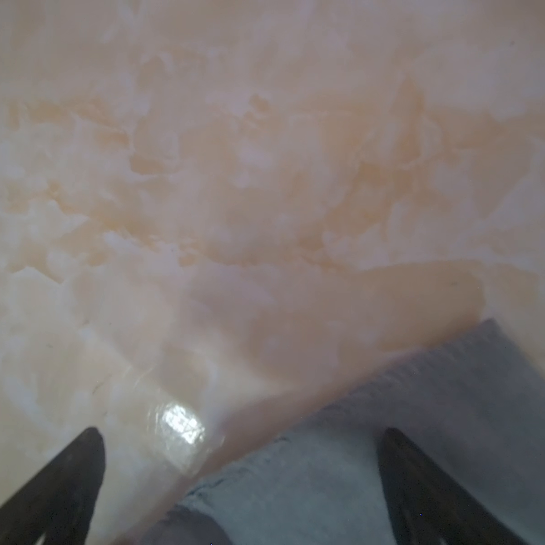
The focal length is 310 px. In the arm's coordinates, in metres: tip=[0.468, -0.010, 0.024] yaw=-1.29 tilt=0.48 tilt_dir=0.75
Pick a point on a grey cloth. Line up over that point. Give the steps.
Grey cloth: pixel (468, 400)
Spot straight below the gripper: (245, 423)
Offset right in the image ≈ 0.068 m
Offset up in the image ≈ 0.016 m
Image right, in the arm's axes = (cos(yaw), sin(yaw)) = (cos(-1.29), sin(-1.29)) = (0.277, -0.961)
Image up, in the arm's axes = (-sin(yaw), cos(yaw)) = (0.961, 0.277)
Move = offset right × image right + offset up × image up = 0.068 × (0.277, -0.961) + 0.016 × (0.961, 0.277) = (0.034, -0.061) m
Goal = tip + move = (0.468, -0.010) + (0.034, -0.061) = (0.502, -0.071) m
Distance to move = √(0.034² + (-0.061)²) = 0.070 m
Lined up before the move (within 0.02 m)? 0.070 ≥ 0.02, so no
